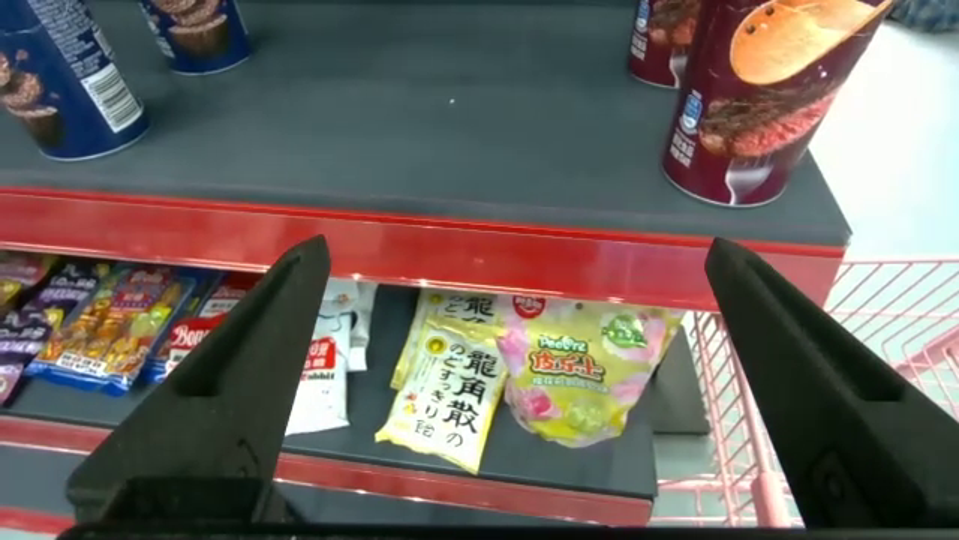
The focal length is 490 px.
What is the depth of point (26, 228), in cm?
30.4
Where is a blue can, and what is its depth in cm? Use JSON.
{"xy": [60, 75], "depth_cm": 27.1}
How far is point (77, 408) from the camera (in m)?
0.65
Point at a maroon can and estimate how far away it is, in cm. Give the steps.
Pixel: (757, 98)
Edges: (685, 71), (829, 109)
Size in the image = √((829 − 685)² + (109 − 71)²) = 149 px
Physical size ≈ 6.3 cm
Depth = focal length × physical size / size in the image = 490 × 6.3 / 149 = 20.7 cm
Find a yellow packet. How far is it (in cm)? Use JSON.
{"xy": [456, 383], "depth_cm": 62.3}
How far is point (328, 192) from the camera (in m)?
0.27
